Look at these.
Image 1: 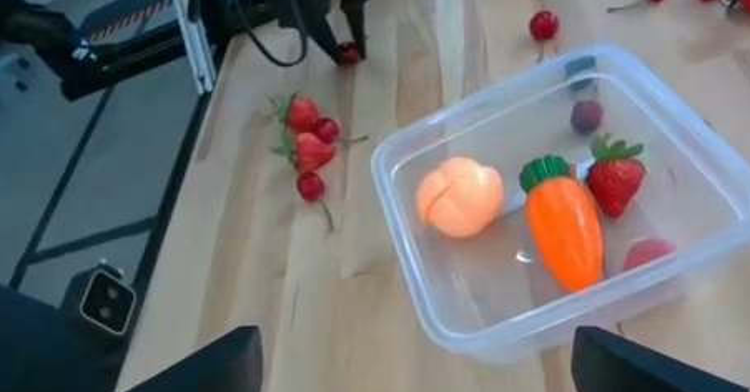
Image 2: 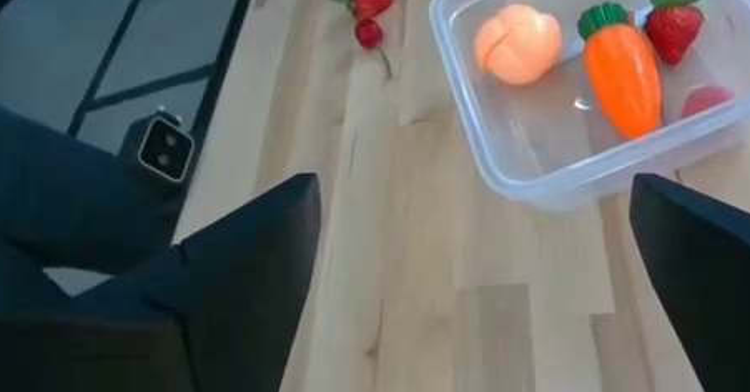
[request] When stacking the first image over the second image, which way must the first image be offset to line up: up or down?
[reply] up
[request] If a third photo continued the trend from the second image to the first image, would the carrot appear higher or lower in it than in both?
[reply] lower
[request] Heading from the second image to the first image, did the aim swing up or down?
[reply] up
